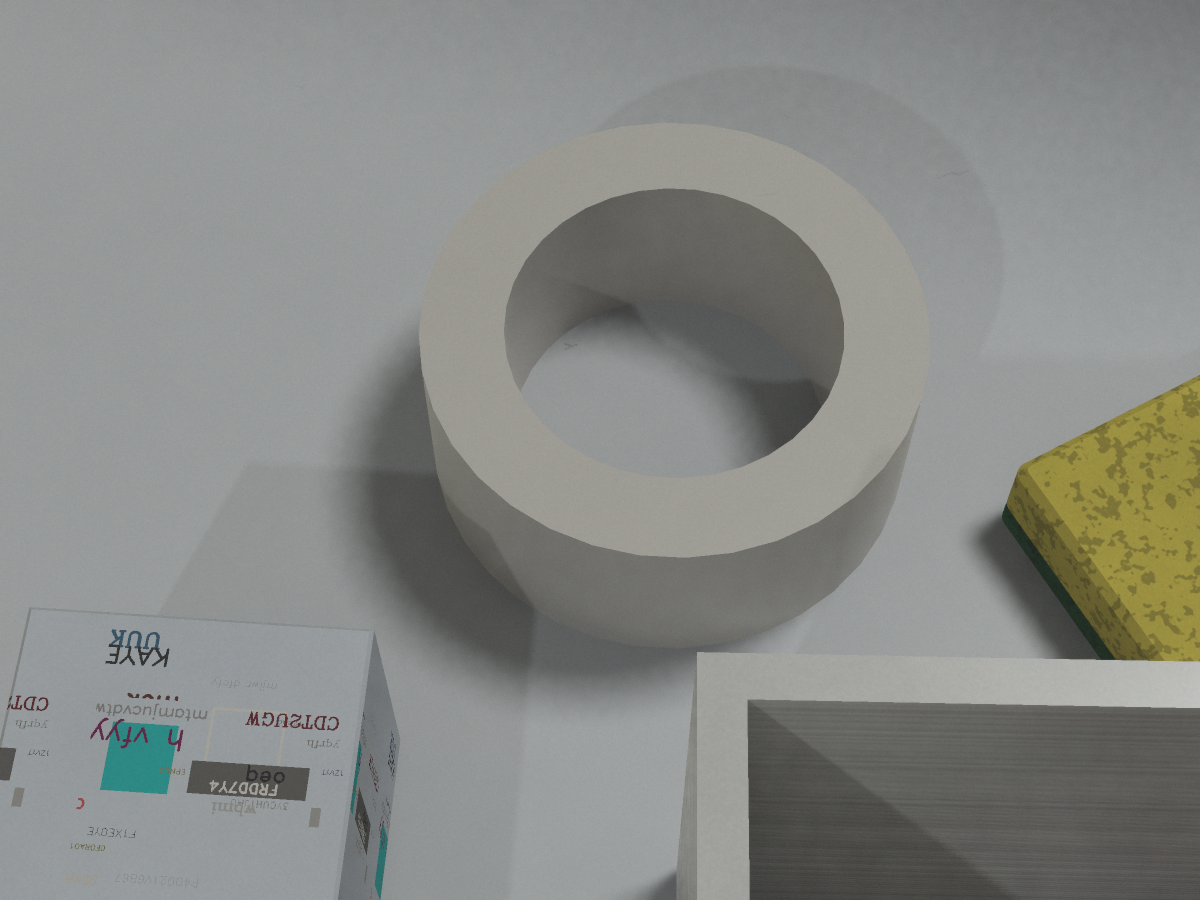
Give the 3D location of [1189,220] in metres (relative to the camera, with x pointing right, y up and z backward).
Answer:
(0.152, 0.059, -0.543)

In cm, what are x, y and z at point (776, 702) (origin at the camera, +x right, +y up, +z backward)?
(2.9, -4.2, -35.3)

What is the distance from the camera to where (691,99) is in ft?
1.846

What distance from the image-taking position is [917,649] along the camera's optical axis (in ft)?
1.595

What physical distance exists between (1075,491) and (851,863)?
10.6 cm

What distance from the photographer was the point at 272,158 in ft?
1.816

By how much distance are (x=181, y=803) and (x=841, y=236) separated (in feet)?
0.641

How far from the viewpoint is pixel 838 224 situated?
1.591 feet

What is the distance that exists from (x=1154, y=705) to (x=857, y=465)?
117mm

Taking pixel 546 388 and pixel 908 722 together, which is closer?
pixel 908 722

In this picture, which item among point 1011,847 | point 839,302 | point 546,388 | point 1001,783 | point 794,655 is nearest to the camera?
point 794,655

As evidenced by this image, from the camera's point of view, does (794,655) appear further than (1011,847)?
No

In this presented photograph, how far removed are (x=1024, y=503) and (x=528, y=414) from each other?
0.117 metres

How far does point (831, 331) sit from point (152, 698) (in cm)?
17.7

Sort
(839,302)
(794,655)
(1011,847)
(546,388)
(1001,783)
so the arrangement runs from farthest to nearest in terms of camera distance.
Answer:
1. (546,388)
2. (839,302)
3. (1011,847)
4. (1001,783)
5. (794,655)

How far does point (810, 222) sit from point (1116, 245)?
100 mm

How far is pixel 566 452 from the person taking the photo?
1.498 feet

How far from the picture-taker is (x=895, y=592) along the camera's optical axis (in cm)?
49.3

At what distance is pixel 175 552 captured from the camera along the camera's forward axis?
49.9 cm

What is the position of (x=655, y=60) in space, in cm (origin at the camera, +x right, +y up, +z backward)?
(1.5, 10.5, -56.9)

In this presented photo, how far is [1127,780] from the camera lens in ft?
1.254

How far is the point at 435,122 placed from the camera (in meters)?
0.559

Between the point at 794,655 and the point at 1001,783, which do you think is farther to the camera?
the point at 1001,783
